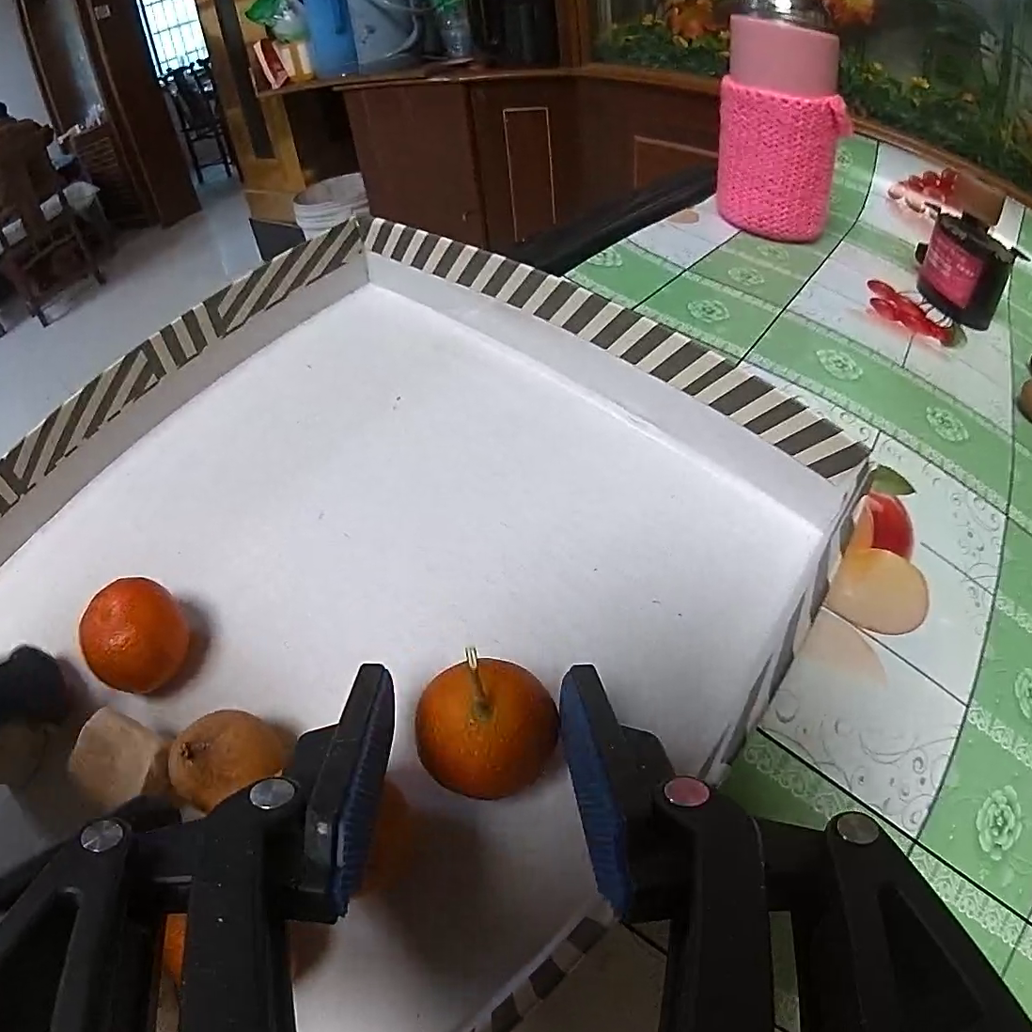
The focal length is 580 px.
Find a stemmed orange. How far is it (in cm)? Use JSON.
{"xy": [485, 730], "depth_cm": 11.4}
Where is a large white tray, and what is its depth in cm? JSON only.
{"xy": [367, 453], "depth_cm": 19.4}
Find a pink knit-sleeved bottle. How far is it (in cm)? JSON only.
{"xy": [777, 150], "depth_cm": 24.8}
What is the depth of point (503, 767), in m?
0.113
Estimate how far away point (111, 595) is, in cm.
13.7
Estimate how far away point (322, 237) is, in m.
0.217
